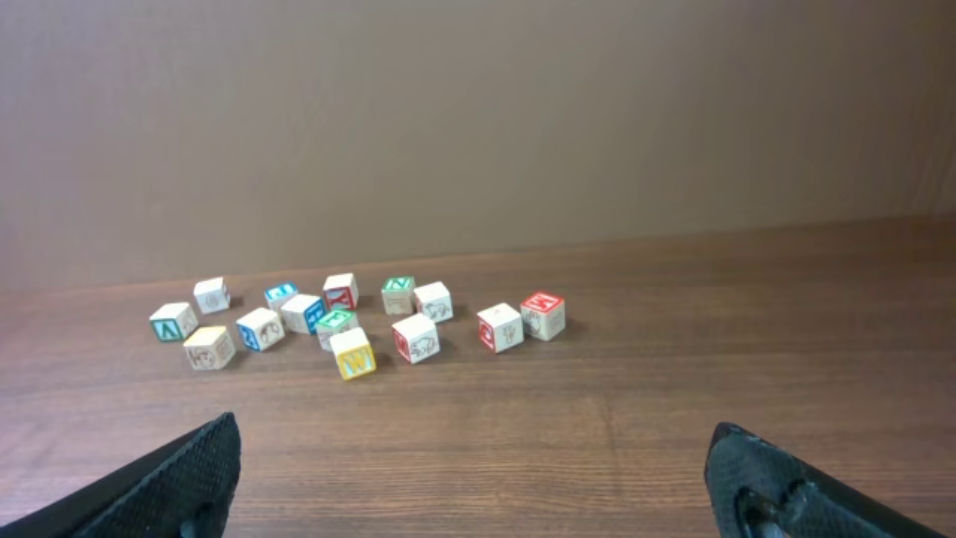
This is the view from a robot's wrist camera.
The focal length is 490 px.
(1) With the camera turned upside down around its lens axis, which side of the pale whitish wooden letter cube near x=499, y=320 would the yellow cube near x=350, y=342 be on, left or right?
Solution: Right
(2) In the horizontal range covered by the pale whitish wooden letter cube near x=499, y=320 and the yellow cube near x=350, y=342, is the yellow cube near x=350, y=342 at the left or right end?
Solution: Left
